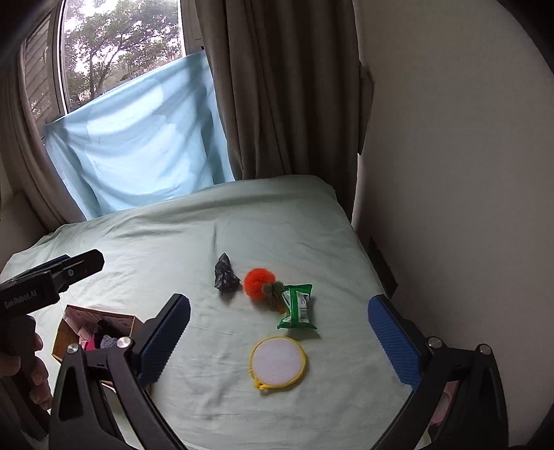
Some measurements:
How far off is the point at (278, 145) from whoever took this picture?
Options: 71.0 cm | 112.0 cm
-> 71.0 cm
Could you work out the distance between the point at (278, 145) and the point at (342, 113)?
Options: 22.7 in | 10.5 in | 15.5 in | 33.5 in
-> 10.5 in
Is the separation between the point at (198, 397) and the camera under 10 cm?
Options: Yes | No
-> No
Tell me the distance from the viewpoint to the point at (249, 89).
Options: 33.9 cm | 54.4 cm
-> 54.4 cm
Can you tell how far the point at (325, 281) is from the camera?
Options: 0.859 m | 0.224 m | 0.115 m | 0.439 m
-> 0.439 m
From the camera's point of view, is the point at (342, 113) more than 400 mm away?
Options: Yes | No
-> Yes
